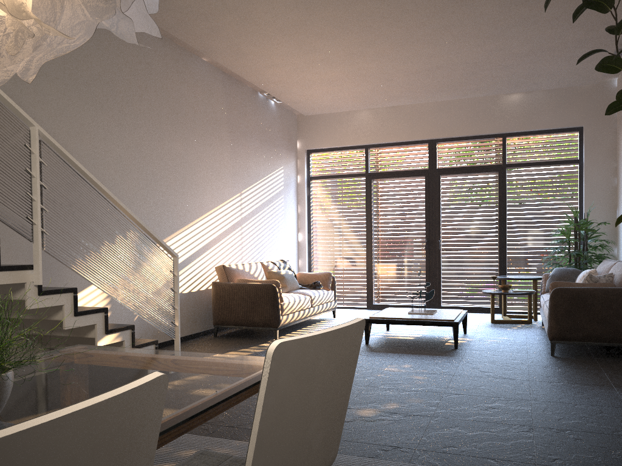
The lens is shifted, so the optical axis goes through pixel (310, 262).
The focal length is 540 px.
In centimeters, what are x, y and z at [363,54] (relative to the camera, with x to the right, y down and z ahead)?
(63, -250, 645)

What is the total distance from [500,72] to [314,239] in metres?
4.26

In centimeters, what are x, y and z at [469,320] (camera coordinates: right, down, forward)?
(234, 86, 795)

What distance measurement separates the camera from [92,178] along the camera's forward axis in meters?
3.80

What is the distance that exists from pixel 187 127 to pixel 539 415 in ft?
16.6

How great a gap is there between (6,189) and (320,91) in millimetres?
5585

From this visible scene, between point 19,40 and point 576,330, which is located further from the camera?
point 576,330

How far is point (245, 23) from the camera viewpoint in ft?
18.1

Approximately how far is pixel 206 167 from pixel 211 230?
0.81 m

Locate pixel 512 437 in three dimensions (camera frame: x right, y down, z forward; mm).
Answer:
(1161, 1004, 3091)

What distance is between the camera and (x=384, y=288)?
31.2ft

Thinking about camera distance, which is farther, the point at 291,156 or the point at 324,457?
the point at 291,156

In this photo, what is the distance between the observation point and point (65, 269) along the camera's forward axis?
480 centimetres

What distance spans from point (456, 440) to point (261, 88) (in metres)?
6.10

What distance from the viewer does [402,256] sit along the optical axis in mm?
9373

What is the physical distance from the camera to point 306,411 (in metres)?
1.22

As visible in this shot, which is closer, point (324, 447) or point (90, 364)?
point (324, 447)

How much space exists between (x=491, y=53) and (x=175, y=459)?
586 cm

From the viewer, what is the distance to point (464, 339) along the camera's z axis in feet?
20.8

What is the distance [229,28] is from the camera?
5.64m

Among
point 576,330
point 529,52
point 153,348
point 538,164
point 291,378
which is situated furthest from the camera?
point 538,164

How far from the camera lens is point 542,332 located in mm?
6763

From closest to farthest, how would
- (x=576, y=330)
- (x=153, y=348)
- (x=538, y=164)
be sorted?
1. (x=153, y=348)
2. (x=576, y=330)
3. (x=538, y=164)
